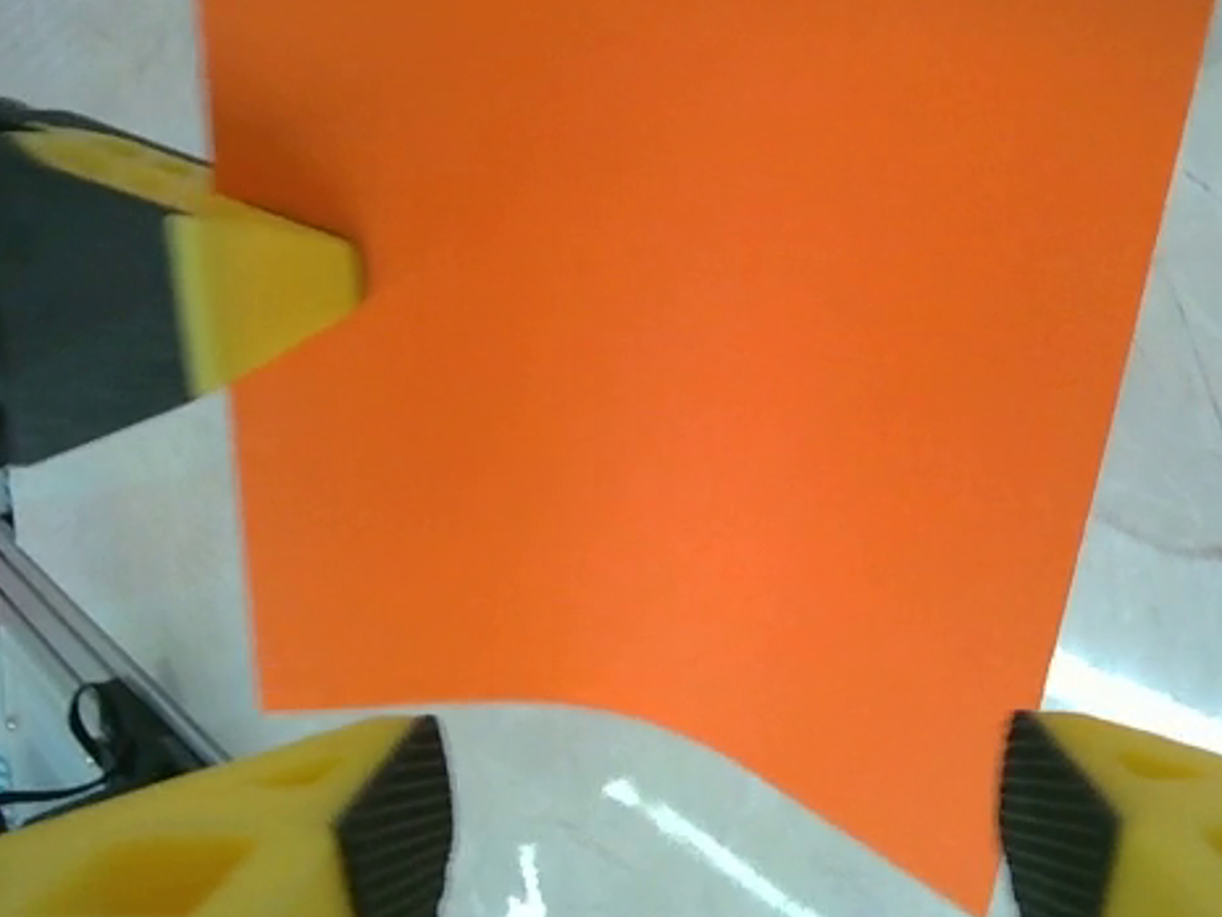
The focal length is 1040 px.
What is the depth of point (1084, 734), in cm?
8.3
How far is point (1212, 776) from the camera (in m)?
0.075
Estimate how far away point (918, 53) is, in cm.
19.2
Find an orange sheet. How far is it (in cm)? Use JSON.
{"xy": [700, 432], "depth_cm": 23.2}
